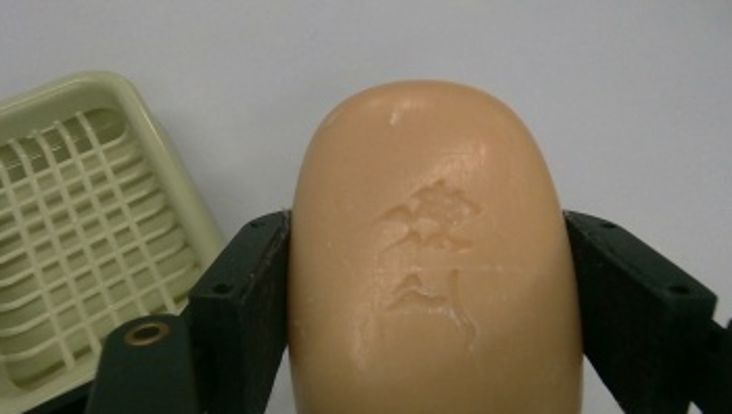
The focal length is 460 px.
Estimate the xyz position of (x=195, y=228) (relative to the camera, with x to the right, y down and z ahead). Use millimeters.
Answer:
(-59, 8, 158)

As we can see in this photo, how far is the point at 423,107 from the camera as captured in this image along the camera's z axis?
0.288ft

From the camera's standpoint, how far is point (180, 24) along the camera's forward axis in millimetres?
248

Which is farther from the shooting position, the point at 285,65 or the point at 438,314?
the point at 285,65

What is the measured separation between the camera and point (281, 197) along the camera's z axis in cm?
20.0

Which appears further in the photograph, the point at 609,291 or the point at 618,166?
the point at 618,166

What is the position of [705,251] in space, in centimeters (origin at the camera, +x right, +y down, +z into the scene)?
(14.7, 1.9, 19.0)

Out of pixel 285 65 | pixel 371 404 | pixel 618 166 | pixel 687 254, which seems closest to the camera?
pixel 371 404

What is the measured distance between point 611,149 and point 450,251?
177mm

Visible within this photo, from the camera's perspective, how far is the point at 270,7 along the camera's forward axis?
0.838ft

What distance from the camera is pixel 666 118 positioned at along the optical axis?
0.224m

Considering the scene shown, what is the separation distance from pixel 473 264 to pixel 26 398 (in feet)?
0.450

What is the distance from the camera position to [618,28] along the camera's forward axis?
25.4 centimetres

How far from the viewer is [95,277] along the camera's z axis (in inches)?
6.49

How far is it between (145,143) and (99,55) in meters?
0.097

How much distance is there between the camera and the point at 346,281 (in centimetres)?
7.7

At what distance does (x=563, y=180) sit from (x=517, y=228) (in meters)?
0.143

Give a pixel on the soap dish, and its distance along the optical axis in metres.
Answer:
[61, 239], 0.172 metres
